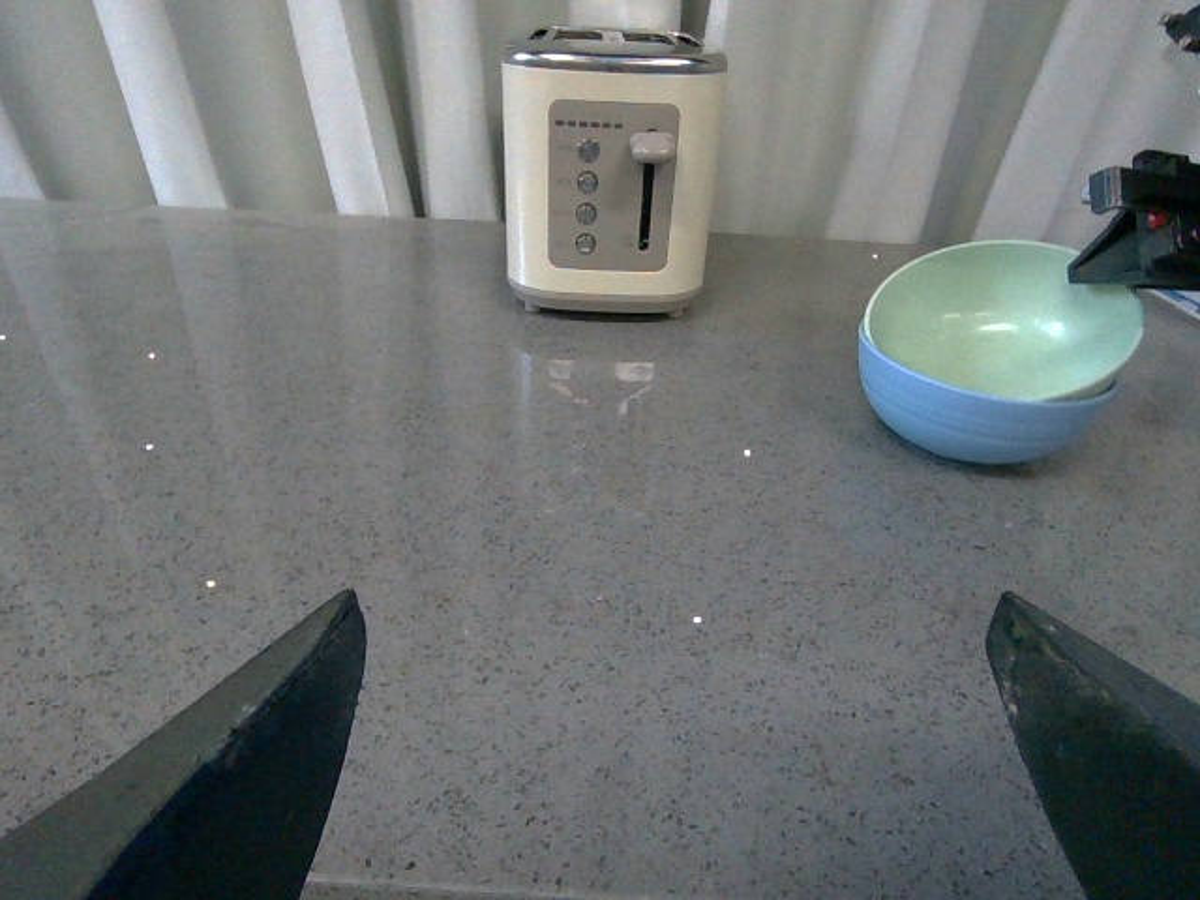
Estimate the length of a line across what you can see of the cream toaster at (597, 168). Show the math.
Actual size ≈ 14.5 cm
Endpoints: (504, 165), (716, 174)
Apparent size = √((716 − 504)² + (174 − 165)²) = 212 px
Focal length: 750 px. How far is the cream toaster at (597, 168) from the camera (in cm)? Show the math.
Distance = focal length × actual size / apparent size = 750 × 14.5 / 212 = 51.3 cm
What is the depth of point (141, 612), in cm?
29.9
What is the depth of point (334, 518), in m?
0.356
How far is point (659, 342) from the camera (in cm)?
54.2
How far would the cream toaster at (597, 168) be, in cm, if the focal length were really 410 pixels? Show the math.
Distance = focal length × actual size / apparent size = 410 × 14.5 / 212 = 28.0 cm
